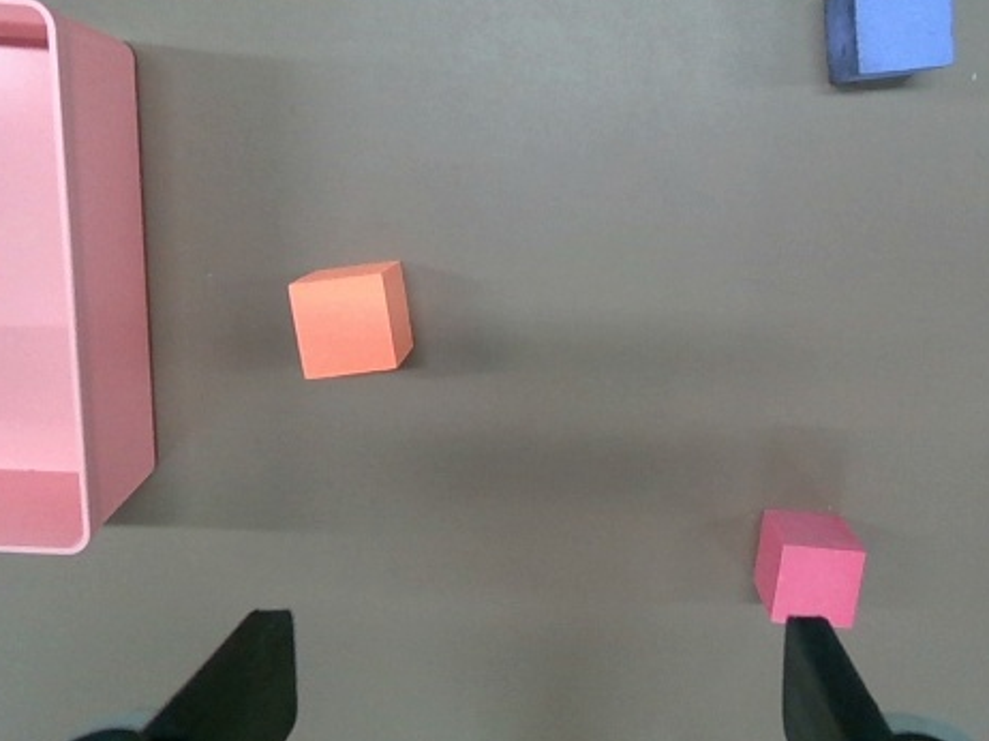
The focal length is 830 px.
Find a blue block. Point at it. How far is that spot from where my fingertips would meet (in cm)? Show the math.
Where the fingertips would meet: at (543, 633), depth ~ 16.4 cm
Blue block: at (891, 20), depth ~ 49.2 cm
Forward = object depth - fingertip depth = 49.2 - 16.4 = 32.8 cm
Right of the fingertips ~ 18.7 cm
Down from the fingertips ~ -24.1 cm
Straight-line distance = sqrt(forward**2 + right**2 + down**2) = sqrt(32.8**2 + 18.7**2 + (-24.1)**2) = 44.8 cm
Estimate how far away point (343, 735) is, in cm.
64.9
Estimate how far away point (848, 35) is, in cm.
50.9
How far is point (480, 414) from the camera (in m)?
0.598
